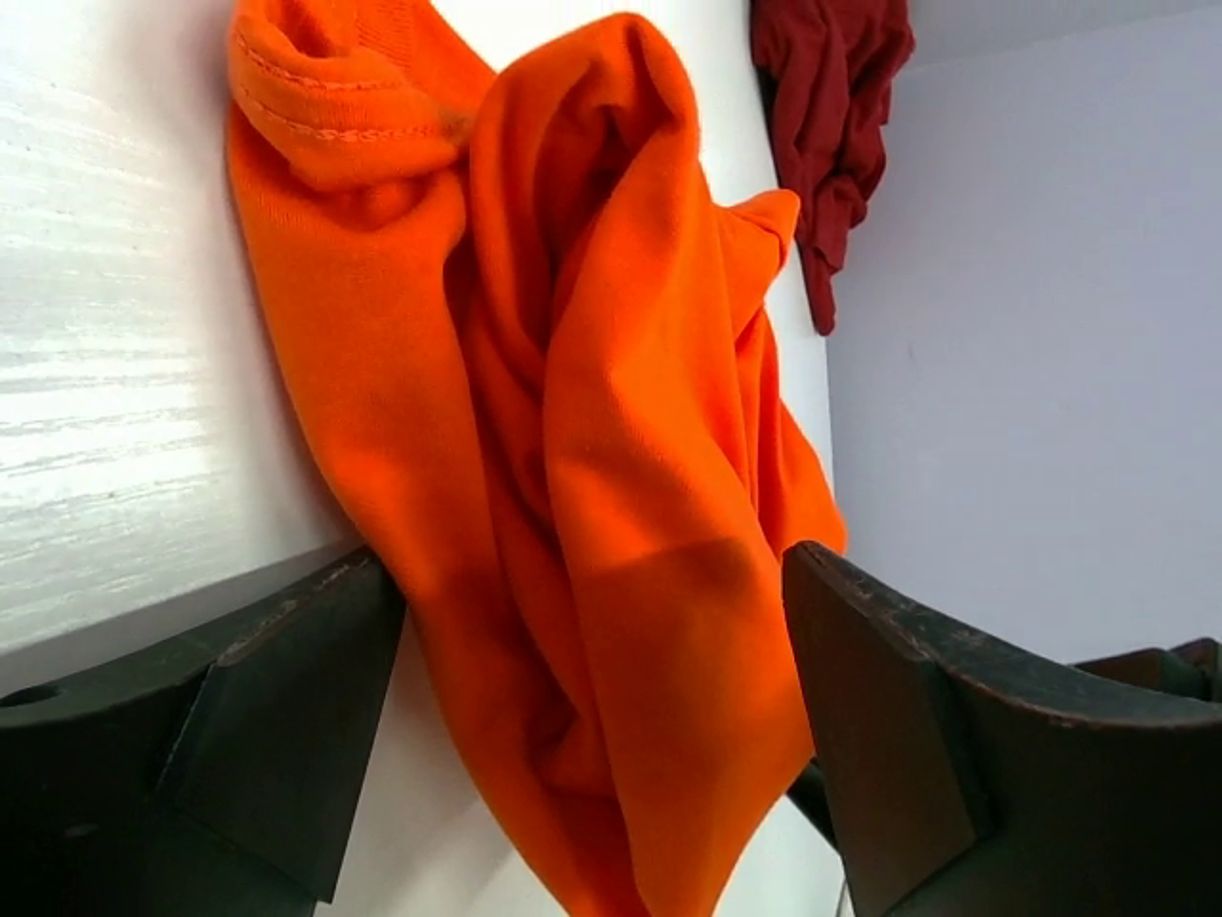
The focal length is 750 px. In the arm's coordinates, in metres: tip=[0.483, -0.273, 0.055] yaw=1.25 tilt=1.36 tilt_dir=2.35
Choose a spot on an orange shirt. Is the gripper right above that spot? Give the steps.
Orange shirt: at (510, 291)
Where the gripper would land: (587, 550)
Offset right in the picture ~ -0.016 m
Offset up in the picture ~ 0.051 m
Picture right, in the arm's axes = (cos(yaw), sin(yaw)) = (cos(1.25), sin(1.25)) = (0.315, 0.949)
Picture up, in the arm's axes = (-sin(yaw), cos(yaw)) = (-0.949, 0.315)
Move = offset right * picture right + offset up * picture up = -0.016 * (0.315, 0.949) + 0.051 * (-0.949, 0.315) = (-0.053, 0.001) m
New position = tip + move = (0.483, -0.273) + (-0.053, 0.001) = (0.430, -0.272) m
Length of the move = sqrt((-0.053)**2 + 0.001**2) = 0.053 m
Lined up (within 0.02 m)? 0.053 >= 0.02, so no
